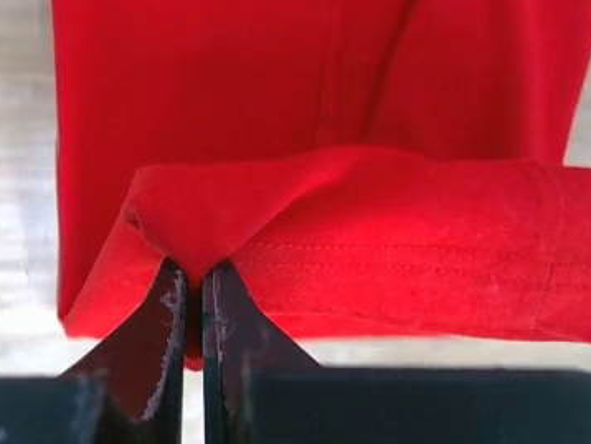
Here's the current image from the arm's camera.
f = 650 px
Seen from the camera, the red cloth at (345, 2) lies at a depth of 25.5 cm.
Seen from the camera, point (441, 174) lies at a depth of 16.8 cm.
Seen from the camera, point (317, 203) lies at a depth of 16.2 cm.
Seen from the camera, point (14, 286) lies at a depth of 25.8 cm.
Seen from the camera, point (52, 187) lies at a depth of 24.9 cm.
